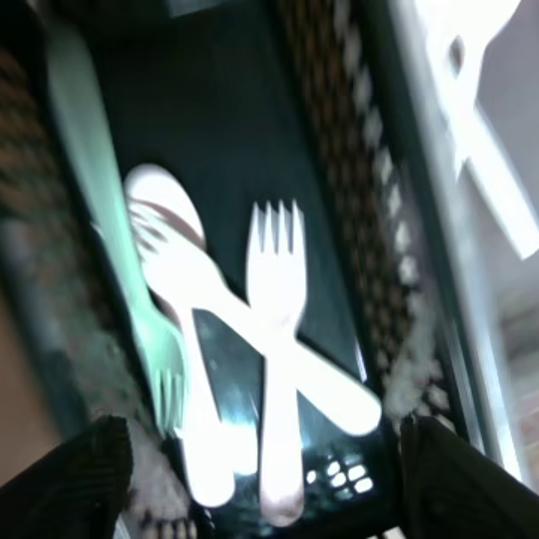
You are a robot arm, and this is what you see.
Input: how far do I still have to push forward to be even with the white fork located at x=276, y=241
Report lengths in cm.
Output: 12.9
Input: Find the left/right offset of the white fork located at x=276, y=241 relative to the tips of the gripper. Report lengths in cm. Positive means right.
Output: 0.7
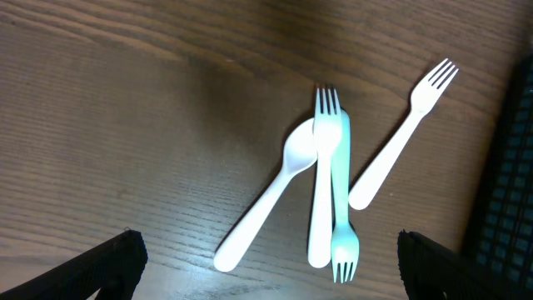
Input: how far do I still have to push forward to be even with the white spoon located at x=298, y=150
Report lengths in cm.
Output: 14.3
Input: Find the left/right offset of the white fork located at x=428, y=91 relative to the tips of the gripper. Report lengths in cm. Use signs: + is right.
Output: 15.2
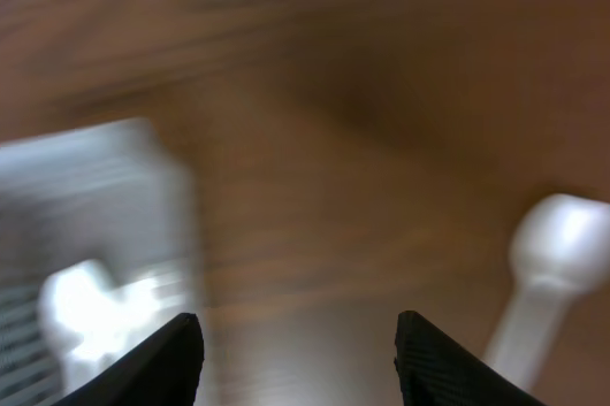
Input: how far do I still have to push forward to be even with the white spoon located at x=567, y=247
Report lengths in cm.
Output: 14.9
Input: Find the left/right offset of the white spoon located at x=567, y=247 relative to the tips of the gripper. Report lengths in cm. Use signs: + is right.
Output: 18.8
